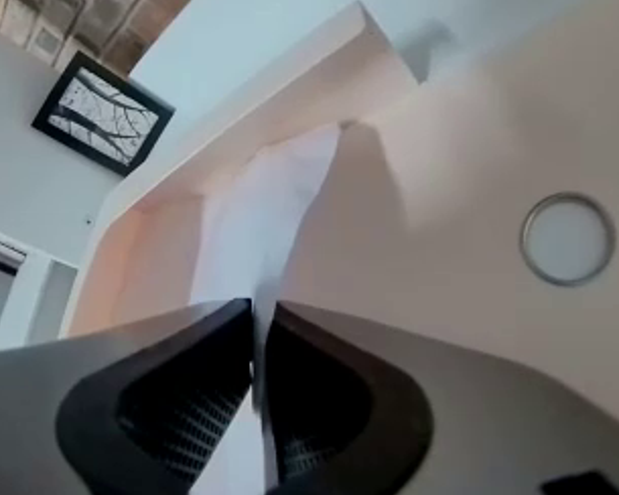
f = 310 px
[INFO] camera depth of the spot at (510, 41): 11.0 cm.
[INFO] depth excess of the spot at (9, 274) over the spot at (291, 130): 141.3 cm.
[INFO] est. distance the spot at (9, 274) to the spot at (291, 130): 245.4 cm.
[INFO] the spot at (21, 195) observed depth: 25.5 cm.
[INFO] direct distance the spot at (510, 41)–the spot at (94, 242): 26.1 cm.
